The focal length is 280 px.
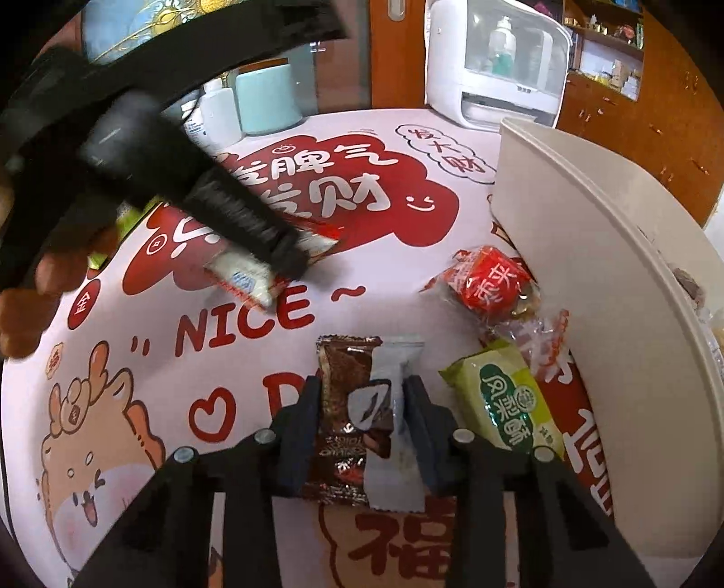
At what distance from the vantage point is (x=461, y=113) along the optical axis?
0.366m

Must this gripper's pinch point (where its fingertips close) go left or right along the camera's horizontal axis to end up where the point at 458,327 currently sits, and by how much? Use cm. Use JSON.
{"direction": "right", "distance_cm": 5.3}

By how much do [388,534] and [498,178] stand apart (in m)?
0.247

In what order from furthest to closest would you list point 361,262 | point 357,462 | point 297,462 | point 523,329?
point 361,262
point 523,329
point 357,462
point 297,462

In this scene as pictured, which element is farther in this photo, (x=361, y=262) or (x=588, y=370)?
(x=361, y=262)

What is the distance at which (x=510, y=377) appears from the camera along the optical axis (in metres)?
0.113

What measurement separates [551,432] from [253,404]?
5.69 inches

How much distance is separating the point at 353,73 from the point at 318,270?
0.536 m

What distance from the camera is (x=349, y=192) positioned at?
0.789 feet

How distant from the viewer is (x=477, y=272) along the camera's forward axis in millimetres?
134

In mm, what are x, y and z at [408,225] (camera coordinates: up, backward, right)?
(67, -207, 36)

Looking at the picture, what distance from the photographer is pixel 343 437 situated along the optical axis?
101 mm

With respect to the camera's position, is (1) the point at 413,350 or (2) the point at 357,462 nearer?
(2) the point at 357,462

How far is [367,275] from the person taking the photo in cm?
17.5

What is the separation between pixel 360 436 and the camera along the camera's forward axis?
3.95 inches

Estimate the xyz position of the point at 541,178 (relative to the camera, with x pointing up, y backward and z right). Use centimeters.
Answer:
(8.3, -13.2, 11.2)

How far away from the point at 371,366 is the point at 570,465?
0.120 m

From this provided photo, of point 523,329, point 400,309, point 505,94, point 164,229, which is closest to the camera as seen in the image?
point 523,329

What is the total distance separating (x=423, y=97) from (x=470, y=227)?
1.586ft

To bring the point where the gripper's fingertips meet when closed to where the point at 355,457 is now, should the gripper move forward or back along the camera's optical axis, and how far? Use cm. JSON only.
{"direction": "back", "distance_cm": 3.2}

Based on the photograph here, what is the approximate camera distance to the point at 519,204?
6.62 inches

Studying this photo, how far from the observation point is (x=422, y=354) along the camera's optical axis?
0.464 ft

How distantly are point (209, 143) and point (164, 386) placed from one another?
0.435m

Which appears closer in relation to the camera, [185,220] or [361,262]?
[361,262]

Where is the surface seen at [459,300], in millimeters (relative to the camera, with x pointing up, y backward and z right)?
(6, -142, 52)

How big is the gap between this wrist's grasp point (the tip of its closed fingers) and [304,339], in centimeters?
4.4

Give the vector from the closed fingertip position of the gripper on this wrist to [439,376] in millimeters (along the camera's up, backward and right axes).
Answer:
(4, -5, 37)
